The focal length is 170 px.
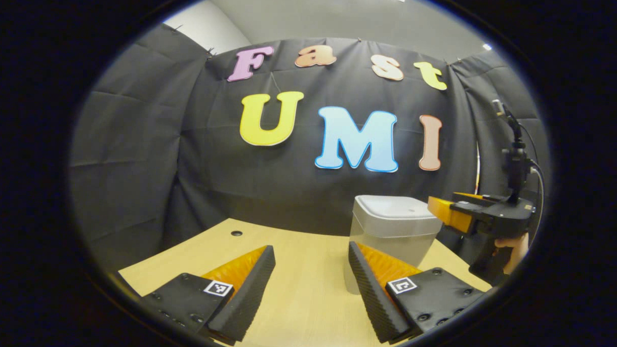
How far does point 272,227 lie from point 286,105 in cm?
74.4

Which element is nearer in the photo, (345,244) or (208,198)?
(345,244)

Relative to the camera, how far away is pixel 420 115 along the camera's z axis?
70.3 centimetres

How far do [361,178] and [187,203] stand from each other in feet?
3.683

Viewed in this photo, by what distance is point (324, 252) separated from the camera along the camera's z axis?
61.2cm

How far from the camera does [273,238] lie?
0.707m

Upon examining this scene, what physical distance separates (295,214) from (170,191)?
34.94 inches

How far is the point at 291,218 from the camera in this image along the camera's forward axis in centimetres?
80.6

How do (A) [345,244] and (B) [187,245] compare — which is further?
(A) [345,244]

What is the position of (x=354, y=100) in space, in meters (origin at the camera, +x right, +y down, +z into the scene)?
(0.238, -0.436, 0.743)

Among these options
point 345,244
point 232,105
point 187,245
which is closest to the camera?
point 187,245

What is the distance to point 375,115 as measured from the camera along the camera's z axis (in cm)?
72.9

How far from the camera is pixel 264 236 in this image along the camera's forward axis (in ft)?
2.351

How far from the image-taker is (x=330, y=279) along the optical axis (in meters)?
0.421

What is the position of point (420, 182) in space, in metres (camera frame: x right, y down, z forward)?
(0.612, 0.055, 0.727)

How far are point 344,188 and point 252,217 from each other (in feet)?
1.733

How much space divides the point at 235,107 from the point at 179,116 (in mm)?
490

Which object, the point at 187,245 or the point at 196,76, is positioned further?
the point at 196,76

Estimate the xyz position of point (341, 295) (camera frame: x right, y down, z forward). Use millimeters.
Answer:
(96, 405, 336)

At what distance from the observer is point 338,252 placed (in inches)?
24.03

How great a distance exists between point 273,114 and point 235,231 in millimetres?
717

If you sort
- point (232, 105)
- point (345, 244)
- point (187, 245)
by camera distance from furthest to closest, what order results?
point (232, 105) > point (345, 244) > point (187, 245)

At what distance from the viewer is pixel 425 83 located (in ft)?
2.256
